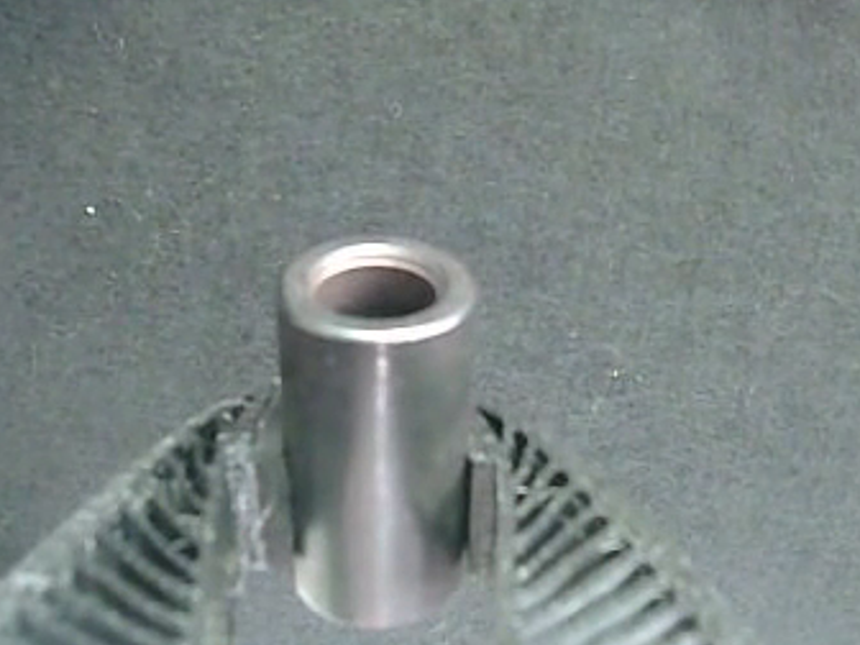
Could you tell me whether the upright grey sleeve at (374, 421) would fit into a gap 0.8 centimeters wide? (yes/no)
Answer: No.
